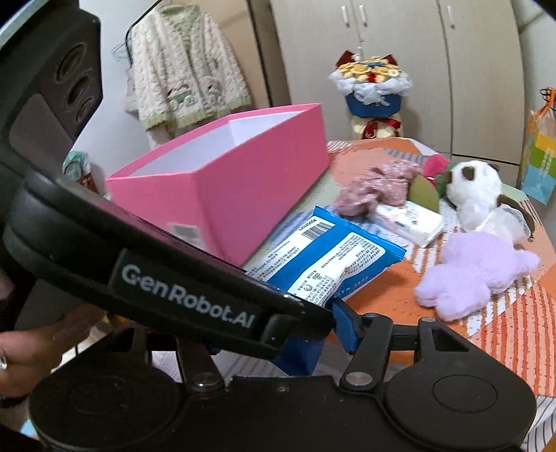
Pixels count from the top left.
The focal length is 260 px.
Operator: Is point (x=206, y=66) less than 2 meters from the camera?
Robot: yes
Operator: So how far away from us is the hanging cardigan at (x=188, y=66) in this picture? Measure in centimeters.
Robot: around 89.5 centimeters
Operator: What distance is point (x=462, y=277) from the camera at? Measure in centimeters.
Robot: around 16.3 centimeters
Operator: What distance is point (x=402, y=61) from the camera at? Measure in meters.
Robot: around 0.723 meters
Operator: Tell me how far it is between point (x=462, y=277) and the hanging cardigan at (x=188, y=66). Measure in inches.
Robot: around 48.5 inches
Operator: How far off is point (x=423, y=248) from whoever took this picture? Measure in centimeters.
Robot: around 24.0 centimeters
